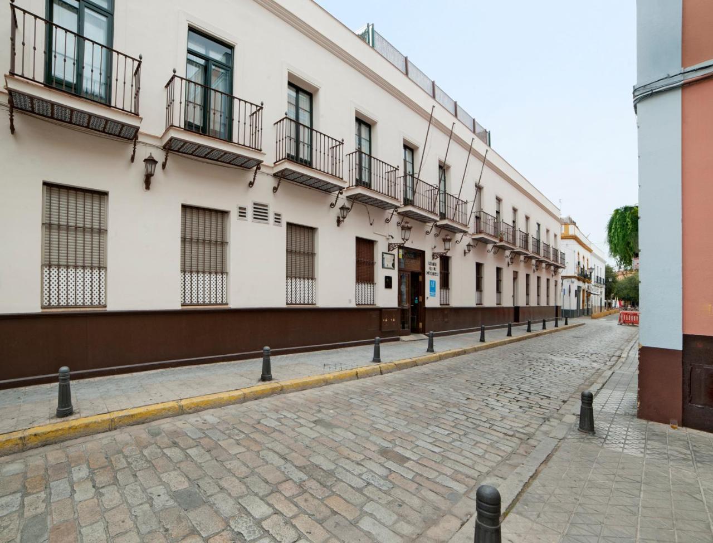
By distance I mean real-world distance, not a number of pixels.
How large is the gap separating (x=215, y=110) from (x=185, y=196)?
2207 mm

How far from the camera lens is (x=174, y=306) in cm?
745

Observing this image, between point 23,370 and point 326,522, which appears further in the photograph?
point 23,370

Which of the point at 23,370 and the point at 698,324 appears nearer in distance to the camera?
the point at 698,324

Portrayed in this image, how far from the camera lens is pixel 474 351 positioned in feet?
37.5

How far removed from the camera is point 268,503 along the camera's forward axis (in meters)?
2.92

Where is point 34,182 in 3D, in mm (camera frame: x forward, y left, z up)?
(6000, 5301, 1457)

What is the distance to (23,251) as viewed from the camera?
19.3 ft

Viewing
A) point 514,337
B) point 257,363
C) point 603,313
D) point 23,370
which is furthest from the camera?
point 603,313

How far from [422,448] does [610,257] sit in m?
24.0

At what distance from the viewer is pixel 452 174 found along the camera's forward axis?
1634cm

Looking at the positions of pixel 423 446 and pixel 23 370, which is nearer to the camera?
pixel 423 446

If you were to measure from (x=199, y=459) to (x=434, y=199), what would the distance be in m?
12.7

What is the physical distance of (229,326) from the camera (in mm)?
8164

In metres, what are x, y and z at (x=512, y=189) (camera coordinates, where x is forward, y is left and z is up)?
(22.28, -9.51, 5.00)

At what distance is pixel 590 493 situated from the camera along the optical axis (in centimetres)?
317

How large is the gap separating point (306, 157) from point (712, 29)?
813 cm

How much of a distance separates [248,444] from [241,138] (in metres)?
7.00

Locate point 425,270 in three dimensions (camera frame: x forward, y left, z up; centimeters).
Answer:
(1411, -268, 4)

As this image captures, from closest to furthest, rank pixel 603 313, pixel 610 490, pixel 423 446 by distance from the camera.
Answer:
pixel 610 490 < pixel 423 446 < pixel 603 313

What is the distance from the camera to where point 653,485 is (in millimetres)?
3291

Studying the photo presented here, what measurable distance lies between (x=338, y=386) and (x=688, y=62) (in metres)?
7.13

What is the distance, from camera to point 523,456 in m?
3.97
